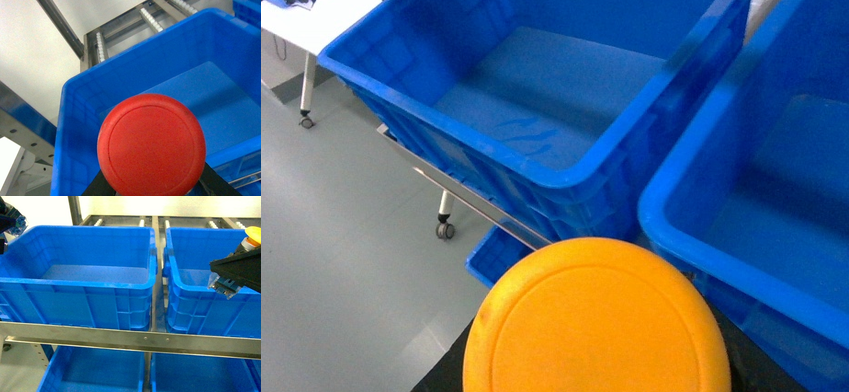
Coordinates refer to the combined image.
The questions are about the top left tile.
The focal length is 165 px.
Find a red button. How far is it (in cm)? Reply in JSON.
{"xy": [151, 145], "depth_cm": 6.1}
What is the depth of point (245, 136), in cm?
34.4
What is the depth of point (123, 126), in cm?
6.2
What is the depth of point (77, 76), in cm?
42.9
